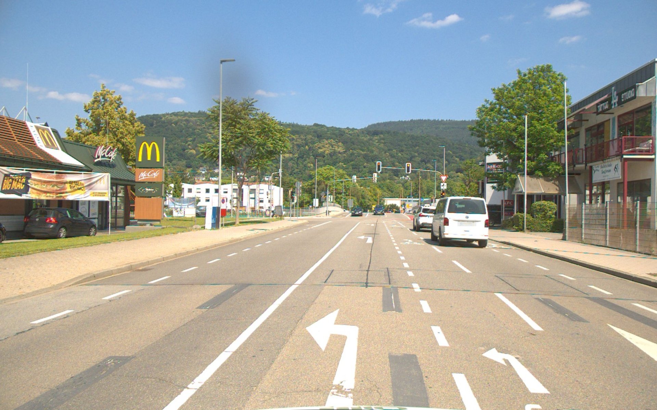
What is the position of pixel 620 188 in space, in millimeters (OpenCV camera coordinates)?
(17743, -773, 34245)

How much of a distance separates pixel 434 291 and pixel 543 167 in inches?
1230

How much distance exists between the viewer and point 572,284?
37.7ft

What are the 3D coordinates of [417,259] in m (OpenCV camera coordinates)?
(2.43, 1.59, 16.03)

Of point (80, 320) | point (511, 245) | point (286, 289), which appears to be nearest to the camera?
point (80, 320)

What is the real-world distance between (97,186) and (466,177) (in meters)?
49.9

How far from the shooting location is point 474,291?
10118 millimetres

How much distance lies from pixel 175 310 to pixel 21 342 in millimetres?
2183

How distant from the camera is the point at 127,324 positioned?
7.22 meters

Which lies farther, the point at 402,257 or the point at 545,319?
the point at 402,257

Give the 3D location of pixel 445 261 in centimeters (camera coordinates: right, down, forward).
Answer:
(315, 160, 1557)

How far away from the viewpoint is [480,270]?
1360 cm

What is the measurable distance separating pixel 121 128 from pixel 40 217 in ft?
96.7

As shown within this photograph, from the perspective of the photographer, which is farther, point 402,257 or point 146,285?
point 402,257

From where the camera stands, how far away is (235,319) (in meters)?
7.45

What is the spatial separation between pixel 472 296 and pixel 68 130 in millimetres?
52701

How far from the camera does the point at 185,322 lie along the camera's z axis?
737cm

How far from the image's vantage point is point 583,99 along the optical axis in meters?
39.5

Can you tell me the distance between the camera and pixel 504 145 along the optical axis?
134ft

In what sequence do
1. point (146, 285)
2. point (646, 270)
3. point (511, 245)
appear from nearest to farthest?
point (146, 285) < point (646, 270) < point (511, 245)

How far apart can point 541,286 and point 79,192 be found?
1636 cm

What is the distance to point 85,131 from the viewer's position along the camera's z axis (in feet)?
181
